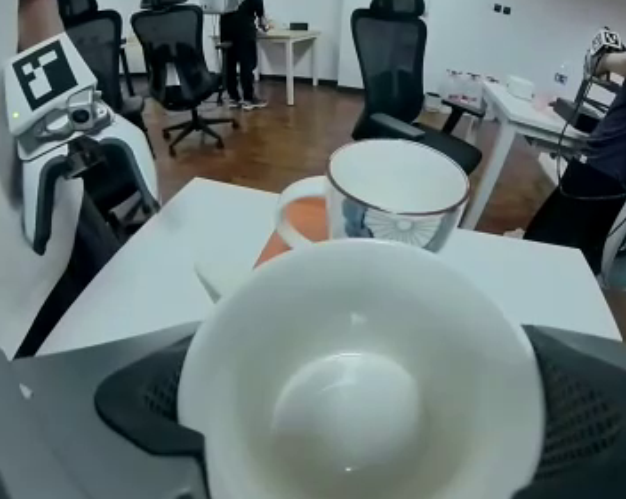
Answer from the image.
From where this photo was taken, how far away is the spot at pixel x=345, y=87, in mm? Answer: It's about 3376 millimetres away.
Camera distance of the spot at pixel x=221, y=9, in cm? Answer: Roughly 190.9 centimetres from the viewpoint.
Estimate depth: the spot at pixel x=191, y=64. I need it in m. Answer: 1.611 metres.
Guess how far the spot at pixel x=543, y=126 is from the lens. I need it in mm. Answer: That's 749 millimetres.
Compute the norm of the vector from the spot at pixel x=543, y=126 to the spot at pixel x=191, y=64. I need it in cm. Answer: Straight line: 219.1 centimetres.
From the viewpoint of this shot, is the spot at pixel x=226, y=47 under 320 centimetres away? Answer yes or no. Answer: Yes.
